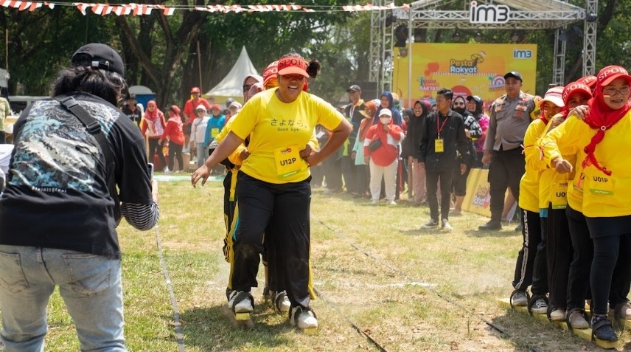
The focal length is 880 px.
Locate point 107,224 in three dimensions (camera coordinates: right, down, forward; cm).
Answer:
(-87, 20, 367)

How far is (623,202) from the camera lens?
5.89 metres

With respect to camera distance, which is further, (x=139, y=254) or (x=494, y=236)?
(x=494, y=236)

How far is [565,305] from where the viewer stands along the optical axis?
261 inches

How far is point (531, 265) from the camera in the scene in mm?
7297

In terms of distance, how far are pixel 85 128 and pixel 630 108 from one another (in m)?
3.85

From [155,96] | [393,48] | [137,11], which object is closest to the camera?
[137,11]

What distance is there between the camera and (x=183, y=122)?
29.0 meters

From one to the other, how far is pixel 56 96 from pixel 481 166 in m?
13.5

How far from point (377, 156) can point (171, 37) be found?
21124 mm

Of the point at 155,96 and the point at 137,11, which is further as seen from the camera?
the point at 155,96

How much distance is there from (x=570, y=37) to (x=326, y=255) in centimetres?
2467

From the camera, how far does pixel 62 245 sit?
3.52 metres

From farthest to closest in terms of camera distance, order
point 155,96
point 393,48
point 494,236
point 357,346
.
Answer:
point 155,96 → point 393,48 → point 494,236 → point 357,346

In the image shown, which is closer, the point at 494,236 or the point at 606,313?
the point at 606,313

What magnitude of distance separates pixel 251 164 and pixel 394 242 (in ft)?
17.0

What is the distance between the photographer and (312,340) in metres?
6.13

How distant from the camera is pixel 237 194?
21.1 ft

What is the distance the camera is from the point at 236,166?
6777mm

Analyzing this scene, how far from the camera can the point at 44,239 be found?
3.51 m

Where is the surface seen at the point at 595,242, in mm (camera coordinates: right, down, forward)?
(1938, 460, 6070)

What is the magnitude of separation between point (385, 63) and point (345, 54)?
30693 millimetres

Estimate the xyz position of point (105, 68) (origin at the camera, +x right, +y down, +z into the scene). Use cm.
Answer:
(-93, -47, 389)
